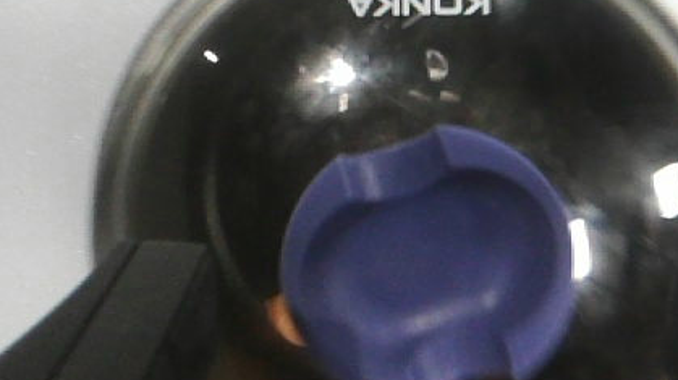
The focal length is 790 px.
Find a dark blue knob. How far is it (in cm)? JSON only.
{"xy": [427, 259], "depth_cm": 17.2}
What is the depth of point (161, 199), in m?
0.21
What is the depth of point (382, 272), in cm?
17.1
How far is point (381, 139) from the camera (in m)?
0.21
